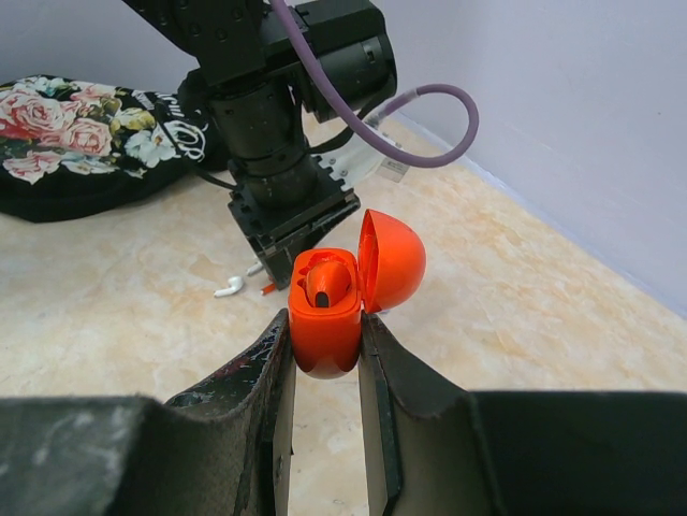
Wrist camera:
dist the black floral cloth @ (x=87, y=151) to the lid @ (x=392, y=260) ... 499 millimeters.
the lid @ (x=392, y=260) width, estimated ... 20 millimeters.
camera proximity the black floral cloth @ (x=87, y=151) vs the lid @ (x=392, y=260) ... The lid.
